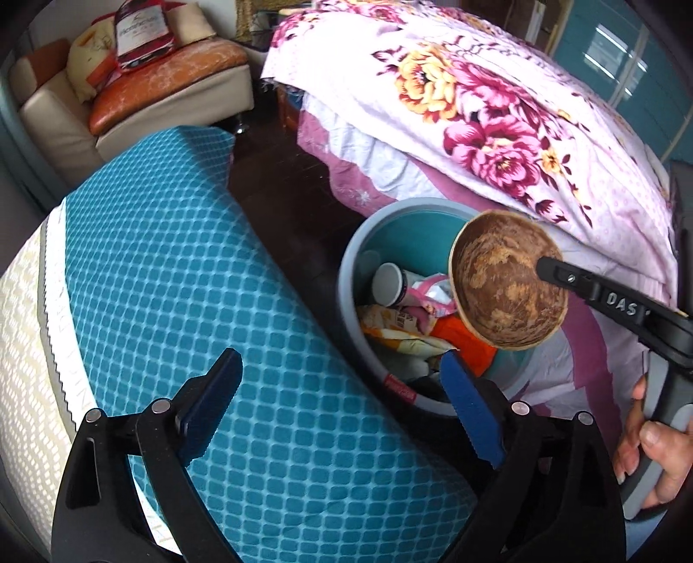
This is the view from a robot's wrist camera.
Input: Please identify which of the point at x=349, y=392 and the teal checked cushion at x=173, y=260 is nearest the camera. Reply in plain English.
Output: In this photo, of the point at x=349, y=392 and the teal checked cushion at x=173, y=260, the one closer to the camera is the point at x=349, y=392.
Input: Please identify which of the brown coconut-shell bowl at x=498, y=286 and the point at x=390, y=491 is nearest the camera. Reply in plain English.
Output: In this photo, of the brown coconut-shell bowl at x=498, y=286 and the point at x=390, y=491, the one closer to the camera is the point at x=390, y=491.
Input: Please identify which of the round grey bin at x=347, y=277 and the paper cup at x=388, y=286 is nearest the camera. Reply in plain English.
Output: In this photo, of the round grey bin at x=347, y=277 and the paper cup at x=388, y=286, the one closer to the camera is the round grey bin.
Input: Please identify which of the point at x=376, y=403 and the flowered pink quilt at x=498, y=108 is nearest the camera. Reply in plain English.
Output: In this photo, of the point at x=376, y=403 and the flowered pink quilt at x=498, y=108, the one closer to the camera is the point at x=376, y=403.
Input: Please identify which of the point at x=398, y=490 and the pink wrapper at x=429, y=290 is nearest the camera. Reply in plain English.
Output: In this photo, of the point at x=398, y=490 and the pink wrapper at x=429, y=290, the one closer to the camera is the point at x=398, y=490.
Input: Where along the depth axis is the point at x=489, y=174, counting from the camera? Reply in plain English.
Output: The point at x=489, y=174 lies at roughly 24.3 cm from the camera.
